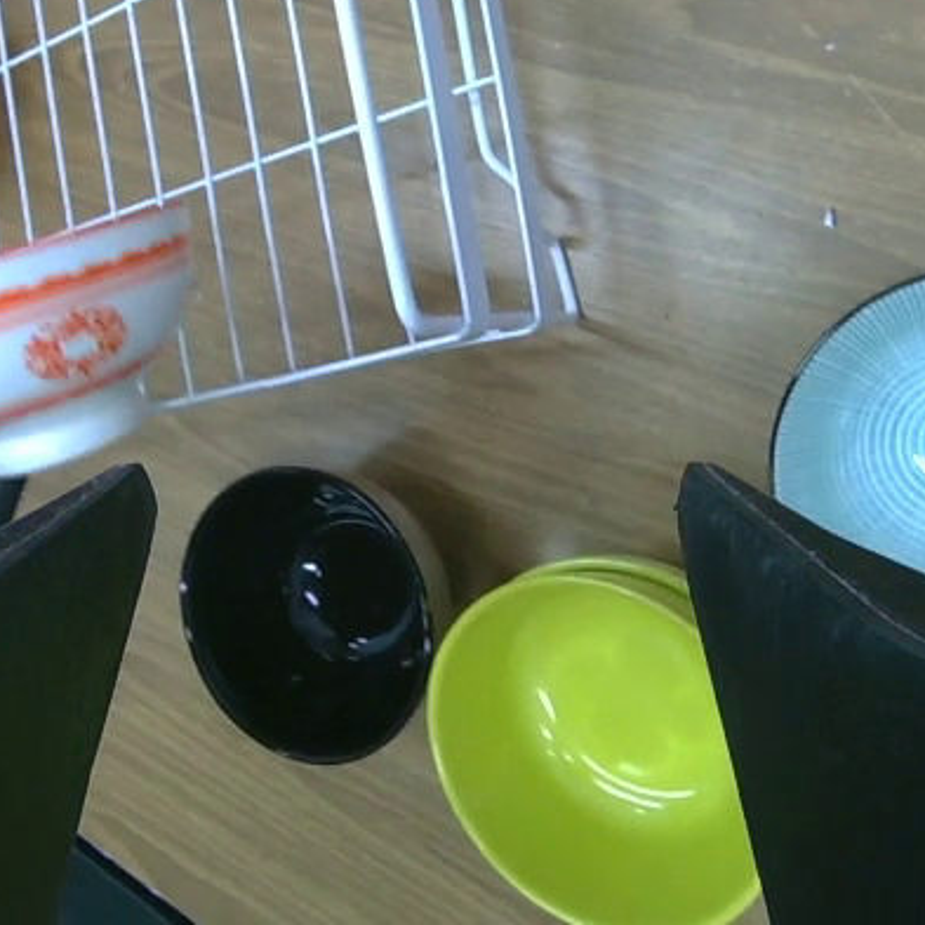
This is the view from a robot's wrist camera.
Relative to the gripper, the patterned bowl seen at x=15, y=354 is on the left.
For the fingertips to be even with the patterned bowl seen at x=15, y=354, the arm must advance seven centimetres.
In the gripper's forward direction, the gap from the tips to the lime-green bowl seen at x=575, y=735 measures three centimetres.
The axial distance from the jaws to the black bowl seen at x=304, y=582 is ten centimetres.
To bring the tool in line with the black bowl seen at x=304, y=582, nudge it left.
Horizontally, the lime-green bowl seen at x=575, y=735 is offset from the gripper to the right.
